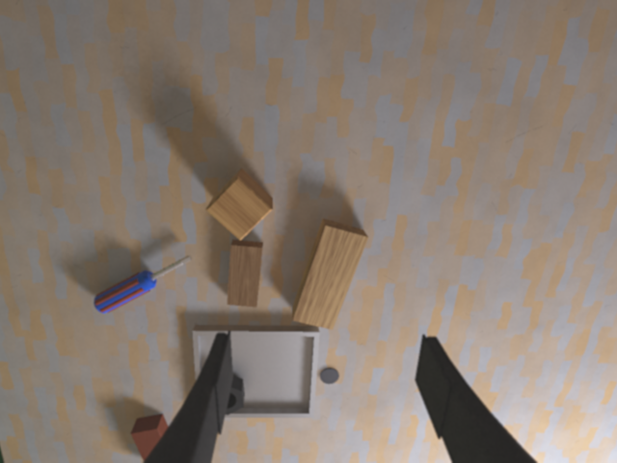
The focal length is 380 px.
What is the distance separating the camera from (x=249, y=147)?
0.361 m

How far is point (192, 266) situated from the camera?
1.304 ft

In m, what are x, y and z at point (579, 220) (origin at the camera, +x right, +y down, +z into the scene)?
(0.282, -0.012, 0.416)

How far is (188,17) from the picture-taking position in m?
0.321

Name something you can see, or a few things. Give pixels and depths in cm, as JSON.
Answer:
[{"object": "block", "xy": [329, 274], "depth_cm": 38.7}, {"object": "tray", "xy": [268, 367], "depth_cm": 44.4}, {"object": "screwdriver", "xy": [132, 287], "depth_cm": 37.8}, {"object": "coin", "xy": [329, 375], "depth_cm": 45.6}]

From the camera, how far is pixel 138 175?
361 millimetres

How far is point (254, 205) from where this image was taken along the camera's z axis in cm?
33.8

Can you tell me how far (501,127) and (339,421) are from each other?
0.382 metres

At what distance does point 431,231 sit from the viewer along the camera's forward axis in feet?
1.333

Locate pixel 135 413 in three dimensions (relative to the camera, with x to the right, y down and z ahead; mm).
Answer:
(-212, 222, 456)

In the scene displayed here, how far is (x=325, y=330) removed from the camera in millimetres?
437

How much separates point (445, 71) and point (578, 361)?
383 mm

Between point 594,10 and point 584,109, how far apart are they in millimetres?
84

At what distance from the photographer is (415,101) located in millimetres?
361

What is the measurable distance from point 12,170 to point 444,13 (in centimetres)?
42.1
